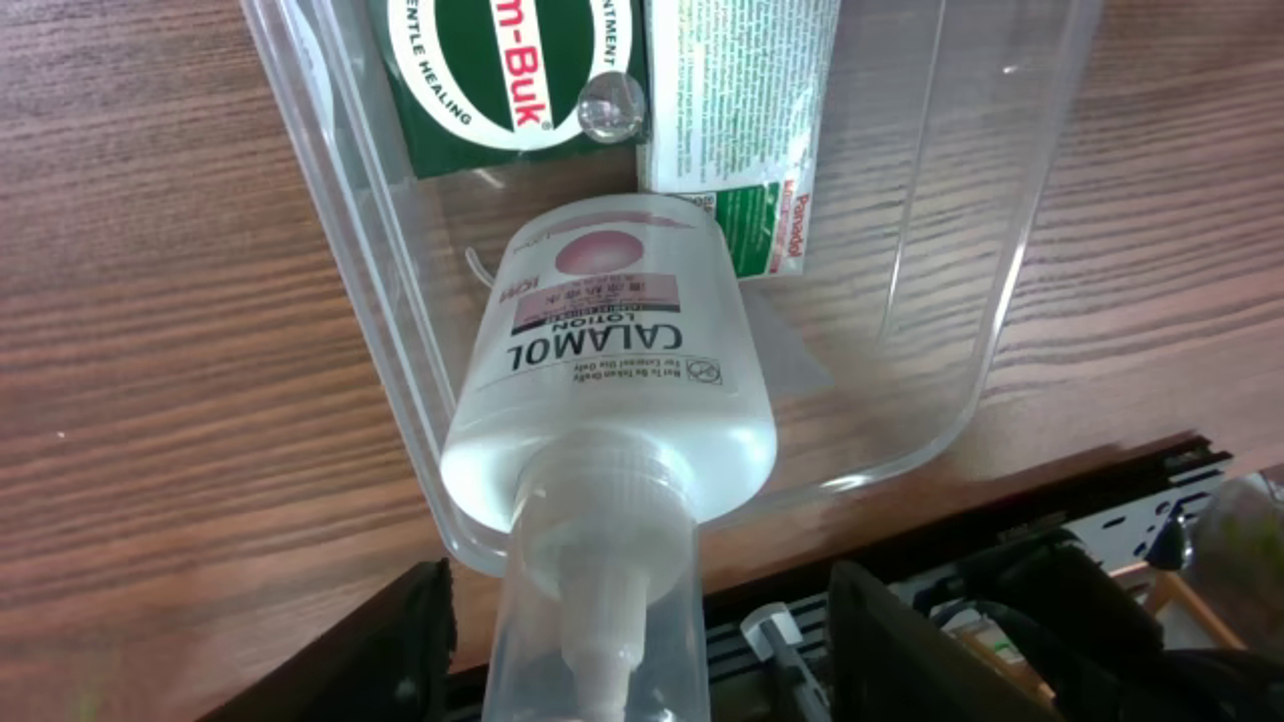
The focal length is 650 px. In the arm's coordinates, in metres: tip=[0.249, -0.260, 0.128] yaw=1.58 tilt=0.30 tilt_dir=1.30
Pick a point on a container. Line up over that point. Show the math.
Container: pixel (951, 69)
Going straight down, the gripper lands at: (636, 592)
Error right in the image ≈ 0.150 m
Error up in the image ≈ 0.053 m
Image right, in the arm's axes = (cos(yaw), sin(yaw)) = (cos(1.58), sin(1.58)) = (-0.009, 1.000)
Image up, in the arm's axes = (-sin(yaw), cos(yaw)) = (-1.000, -0.009)
Move = error right * image right + error up * image up = 0.150 * (-0.009, 1.000) + 0.053 * (-1.000, -0.009) = (-0.054, 0.150) m
Goal = tip + move = (0.249, -0.260) + (-0.054, 0.150) = (0.195, -0.110) m
Length of the move = sqrt((-0.054)^2 + 0.150^2) = 0.159 m
Lined up before moving (within 0.02 m)? 0.159 >= 0.02, so no
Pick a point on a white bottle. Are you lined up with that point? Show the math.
White bottle: pixel (612, 438)
Going straight down, the gripper lands at: (636, 592)
Error right in the image ≈ 0.002 m
Error up in the image ≈ 0.011 m
Image right, in the arm's axes = (cos(yaw), sin(yaw)) = (cos(1.58), sin(1.58)) = (-0.009, 1.000)
Image up, in the arm's axes = (-sin(yaw), cos(yaw)) = (-1.000, -0.009)
Move = error right * image right + error up * image up = 0.002 * (-0.009, 1.000) + 0.011 * (-1.000, -0.009) = (-0.011, 0.002) m
Goal = tip + move = (0.249, -0.260) + (-0.011, 0.002) = (0.238, -0.258) m
Length of the move = sqrt((-0.011)^2 + 0.002^2) = 0.011 m
Lined up (within 0.02 m)? 0.011 < 0.02, so yes
